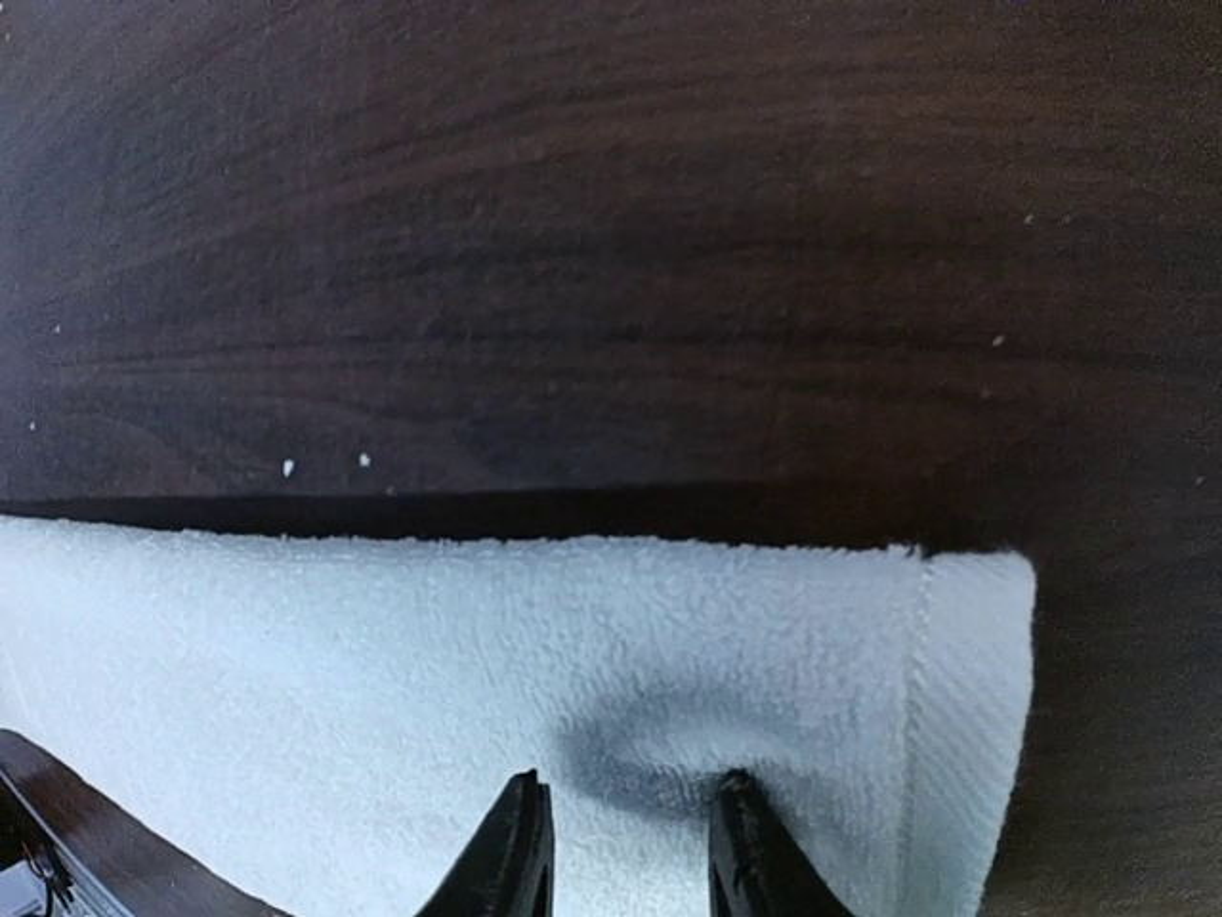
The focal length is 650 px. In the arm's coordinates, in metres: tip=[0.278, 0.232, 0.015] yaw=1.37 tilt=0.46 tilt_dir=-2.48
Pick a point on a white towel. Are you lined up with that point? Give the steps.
White towel: at (312, 711)
Where the gripper would land: (641, 784)
Offset right in the picture ≈ -0.076 m
Offset up in the picture ≈ -0.004 m
Picture right, in the arm's axes = (cos(yaw), sin(yaw)) = (cos(1.37), sin(1.37)) = (0.199, 0.980)
Picture up, in the arm's axes = (-sin(yaw), cos(yaw)) = (-0.980, 0.199)
Move = offset right × picture right + offset up × picture up = -0.076 × (0.199, 0.980) + (-0.004) × (-0.980, 0.199) = (-0.011, -0.075) m
Goal = tip + move = (0.278, 0.232) + (-0.011, -0.075) = (0.267, 0.157) m
Distance to move = √((-0.011)² + (-0.075)²) = 0.076 m
Lined up (within 0.02 m)? 0.076 ≥ 0.02, so no
